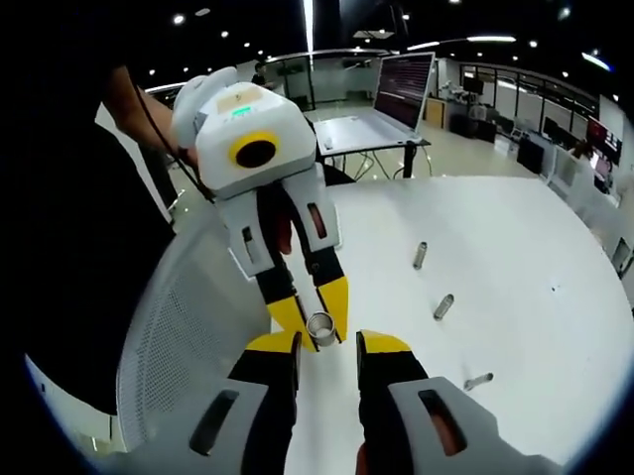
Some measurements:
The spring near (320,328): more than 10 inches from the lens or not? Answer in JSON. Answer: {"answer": false}
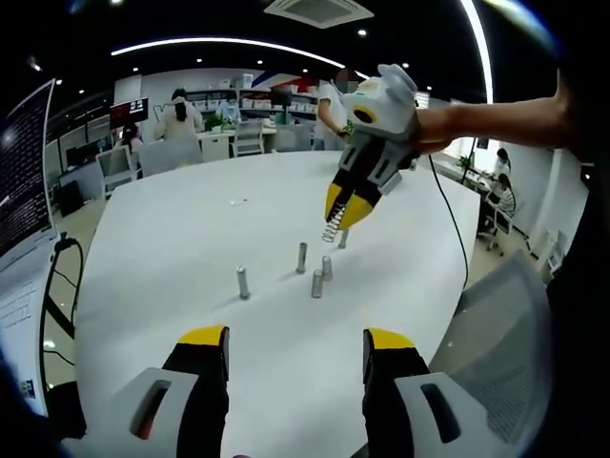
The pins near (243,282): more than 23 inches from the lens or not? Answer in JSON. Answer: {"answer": false}
